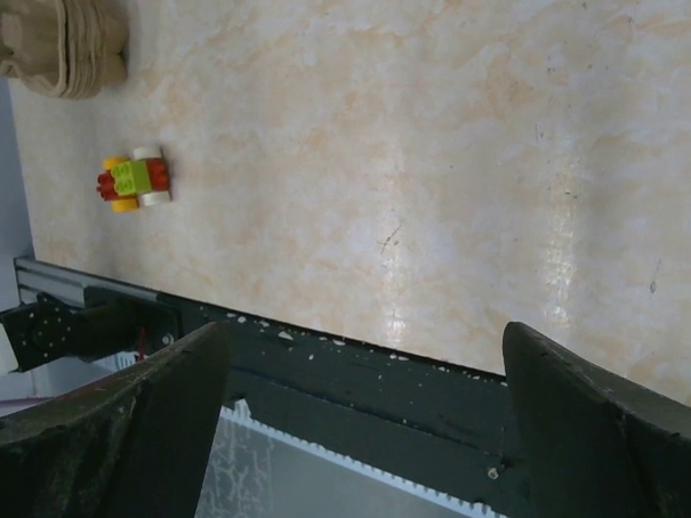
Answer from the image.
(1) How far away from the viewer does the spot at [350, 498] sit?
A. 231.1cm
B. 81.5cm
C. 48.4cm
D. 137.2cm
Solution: C. 48.4cm
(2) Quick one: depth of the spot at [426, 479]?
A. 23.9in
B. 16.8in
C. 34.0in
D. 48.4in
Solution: B. 16.8in
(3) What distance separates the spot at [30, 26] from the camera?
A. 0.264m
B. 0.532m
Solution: B. 0.532m
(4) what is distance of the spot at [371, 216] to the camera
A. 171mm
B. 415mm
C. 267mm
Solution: B. 415mm
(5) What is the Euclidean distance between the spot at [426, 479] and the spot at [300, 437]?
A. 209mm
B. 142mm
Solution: B. 142mm
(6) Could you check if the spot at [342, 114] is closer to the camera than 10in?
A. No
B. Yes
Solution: A. No
